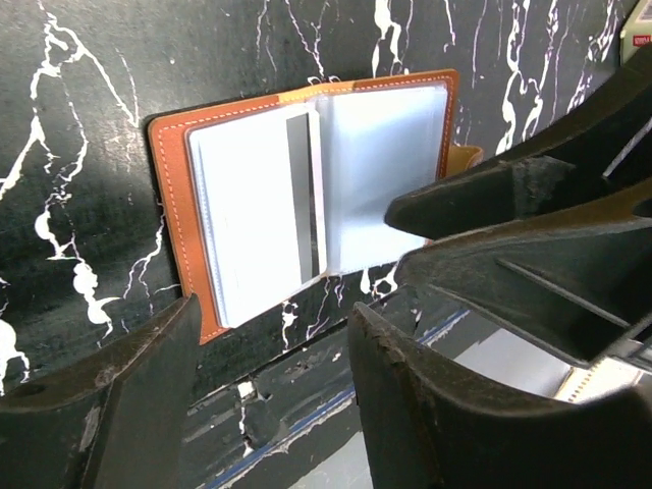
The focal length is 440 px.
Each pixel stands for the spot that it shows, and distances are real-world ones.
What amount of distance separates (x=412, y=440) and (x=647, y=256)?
5.26 inches

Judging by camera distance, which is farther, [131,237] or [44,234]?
[131,237]

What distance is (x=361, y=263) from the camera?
0.810 feet

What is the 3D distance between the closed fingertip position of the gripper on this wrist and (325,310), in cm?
12.6

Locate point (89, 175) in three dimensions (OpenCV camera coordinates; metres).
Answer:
(-0.083, -0.024, 0.146)

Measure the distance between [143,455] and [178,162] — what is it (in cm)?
11.1

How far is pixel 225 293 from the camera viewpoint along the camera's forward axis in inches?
7.71

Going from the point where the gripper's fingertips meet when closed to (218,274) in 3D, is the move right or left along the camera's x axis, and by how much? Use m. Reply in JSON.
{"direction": "left", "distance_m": 0.028}

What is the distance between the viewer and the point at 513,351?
0.578 metres

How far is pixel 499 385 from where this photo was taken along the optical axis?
7.8 centimetres

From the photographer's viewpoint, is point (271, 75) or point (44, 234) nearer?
point (44, 234)

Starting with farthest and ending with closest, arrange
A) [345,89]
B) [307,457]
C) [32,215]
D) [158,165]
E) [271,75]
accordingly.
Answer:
[307,457] → [345,89] → [271,75] → [158,165] → [32,215]

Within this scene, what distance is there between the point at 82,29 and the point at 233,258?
10.3 cm

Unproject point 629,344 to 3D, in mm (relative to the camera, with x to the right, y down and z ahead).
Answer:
(112, 37, 175)

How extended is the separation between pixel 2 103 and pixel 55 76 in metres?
0.018

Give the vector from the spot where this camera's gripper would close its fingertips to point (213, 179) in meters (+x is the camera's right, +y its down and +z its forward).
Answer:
(-0.026, -0.045, 0.023)

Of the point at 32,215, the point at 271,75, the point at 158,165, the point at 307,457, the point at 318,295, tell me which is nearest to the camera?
the point at 32,215

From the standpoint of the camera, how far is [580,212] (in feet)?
0.516

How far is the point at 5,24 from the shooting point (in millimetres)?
115

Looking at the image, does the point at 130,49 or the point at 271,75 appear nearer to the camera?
the point at 130,49

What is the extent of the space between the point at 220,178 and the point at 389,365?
0.112m

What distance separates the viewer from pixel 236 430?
0.841 feet

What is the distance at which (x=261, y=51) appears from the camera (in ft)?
0.579

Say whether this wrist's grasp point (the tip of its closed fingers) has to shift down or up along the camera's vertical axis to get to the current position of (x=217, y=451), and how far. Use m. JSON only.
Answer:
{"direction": "down", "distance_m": 0.103}

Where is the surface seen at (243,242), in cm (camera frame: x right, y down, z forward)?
(-3.7, -0.1, 19.3)

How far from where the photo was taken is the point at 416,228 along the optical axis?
0.208m

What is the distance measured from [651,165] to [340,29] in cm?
13.7
